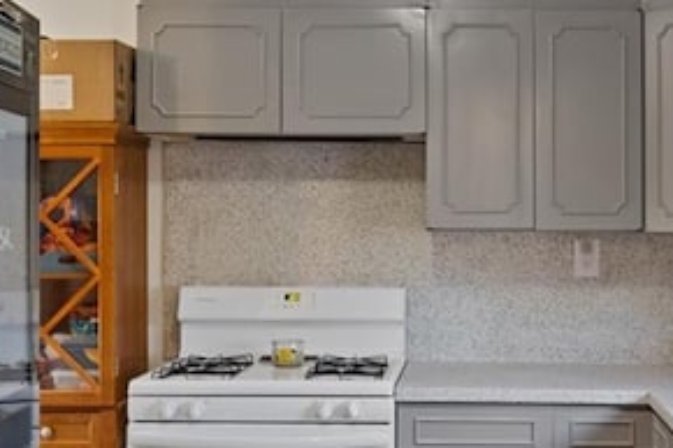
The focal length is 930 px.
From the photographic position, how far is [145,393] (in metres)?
2.88

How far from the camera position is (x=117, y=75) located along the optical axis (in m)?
3.08

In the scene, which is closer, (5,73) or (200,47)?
(5,73)

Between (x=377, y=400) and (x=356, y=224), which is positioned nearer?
(x=377, y=400)

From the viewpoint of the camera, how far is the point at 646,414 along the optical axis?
8.80 ft

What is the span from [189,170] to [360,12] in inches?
34.2

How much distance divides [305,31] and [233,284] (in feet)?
3.10

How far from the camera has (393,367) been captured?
3.07 metres

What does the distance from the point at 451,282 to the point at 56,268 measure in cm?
132

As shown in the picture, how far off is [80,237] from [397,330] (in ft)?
3.57

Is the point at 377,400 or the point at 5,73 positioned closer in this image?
the point at 5,73

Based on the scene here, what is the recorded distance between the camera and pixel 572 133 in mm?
2978

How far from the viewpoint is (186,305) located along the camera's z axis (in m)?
3.35

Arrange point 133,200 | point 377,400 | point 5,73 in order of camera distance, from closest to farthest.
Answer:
point 5,73, point 377,400, point 133,200

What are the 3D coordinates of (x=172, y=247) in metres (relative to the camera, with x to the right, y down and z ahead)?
(-0.57, 0.08, 3.45)

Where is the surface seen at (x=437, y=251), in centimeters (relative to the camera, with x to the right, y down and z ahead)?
(36, 10, 333)

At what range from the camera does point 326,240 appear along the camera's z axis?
11.1ft

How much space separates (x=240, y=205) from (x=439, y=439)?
3.79 ft

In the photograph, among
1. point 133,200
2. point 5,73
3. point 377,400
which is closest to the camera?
point 5,73

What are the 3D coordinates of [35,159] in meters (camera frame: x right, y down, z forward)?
(-0.59, -0.13, 1.97)

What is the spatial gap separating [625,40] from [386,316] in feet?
4.05

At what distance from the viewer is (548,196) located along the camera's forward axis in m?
2.99

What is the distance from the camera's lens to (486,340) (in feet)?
10.8
